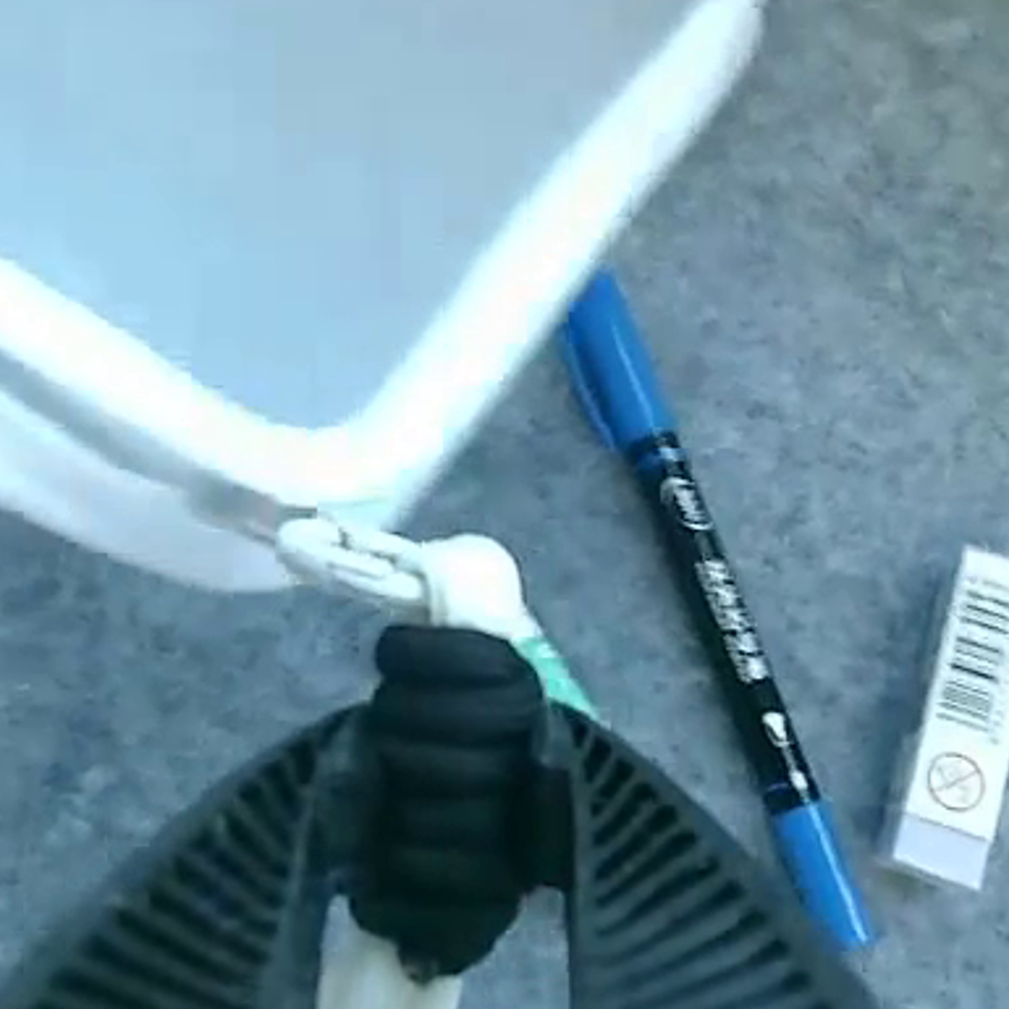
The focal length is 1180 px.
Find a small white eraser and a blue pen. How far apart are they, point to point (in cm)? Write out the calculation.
Small white eraser: at (965, 716), depth ≈ 21.3 cm
Blue pen: at (711, 590), depth ≈ 22.1 cm
Difference across the image ≈ 4.9 cm
Depth difference = 22.1 - 21.3 = 0.8 cm
Straight-line distance = √(difference across the image² + depth difference²) = √(4.9² + 0.8²) = 5.0 cm
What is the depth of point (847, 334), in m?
0.244
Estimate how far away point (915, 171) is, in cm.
25.4
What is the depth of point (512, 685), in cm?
12.4
